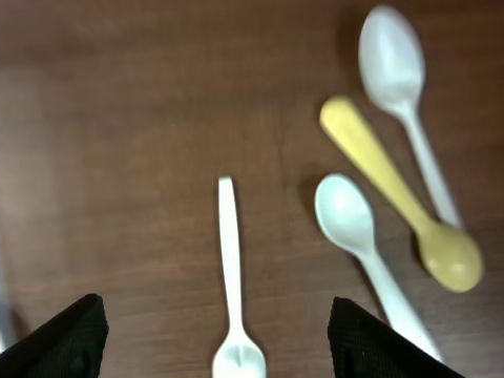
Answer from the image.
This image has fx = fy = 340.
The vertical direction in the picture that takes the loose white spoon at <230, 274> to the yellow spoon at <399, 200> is up.
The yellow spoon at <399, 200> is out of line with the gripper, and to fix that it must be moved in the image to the left.
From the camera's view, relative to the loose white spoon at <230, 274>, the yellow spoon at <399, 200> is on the right.
